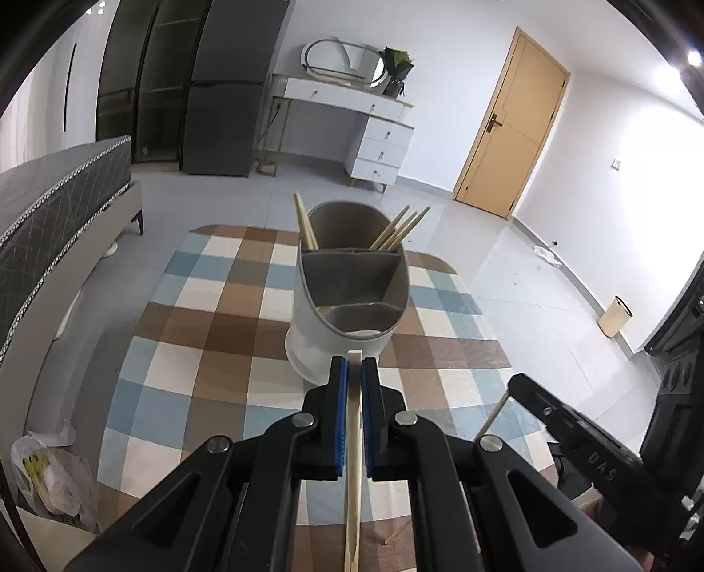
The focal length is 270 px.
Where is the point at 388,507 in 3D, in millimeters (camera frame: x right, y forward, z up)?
(36, 201, -215)

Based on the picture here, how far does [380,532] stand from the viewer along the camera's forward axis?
0.178 metres

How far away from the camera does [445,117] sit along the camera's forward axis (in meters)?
1.986

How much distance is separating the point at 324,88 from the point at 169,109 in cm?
101.4

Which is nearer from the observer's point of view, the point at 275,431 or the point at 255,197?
the point at 275,431

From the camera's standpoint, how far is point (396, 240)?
0.893 ft

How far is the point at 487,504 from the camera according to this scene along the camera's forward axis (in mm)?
46

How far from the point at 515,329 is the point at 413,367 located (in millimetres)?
1037

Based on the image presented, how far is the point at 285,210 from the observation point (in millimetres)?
1362

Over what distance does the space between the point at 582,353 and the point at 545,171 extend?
7.177ft

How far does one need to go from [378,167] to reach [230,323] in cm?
175.4

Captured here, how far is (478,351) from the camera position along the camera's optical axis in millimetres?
413

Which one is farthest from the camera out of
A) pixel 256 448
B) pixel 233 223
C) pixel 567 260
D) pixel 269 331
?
pixel 567 260

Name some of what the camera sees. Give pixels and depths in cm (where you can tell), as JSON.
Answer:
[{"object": "white utensil holder", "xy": [348, 299]}, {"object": "fridge", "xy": [228, 86], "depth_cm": 115.5}, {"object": "checkered table", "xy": [211, 326], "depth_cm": 31.3}, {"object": "plastic bag", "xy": [51, 481]}, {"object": "pale chopstick", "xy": [353, 463], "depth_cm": 10.2}, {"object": "grey bed", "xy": [55, 206]}]

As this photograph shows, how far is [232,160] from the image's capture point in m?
1.502

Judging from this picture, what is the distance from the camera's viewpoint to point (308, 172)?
194.9 cm

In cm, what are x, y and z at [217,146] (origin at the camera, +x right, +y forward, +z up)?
(-83.3, 139.8, 88.1)

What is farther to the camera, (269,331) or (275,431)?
(269,331)
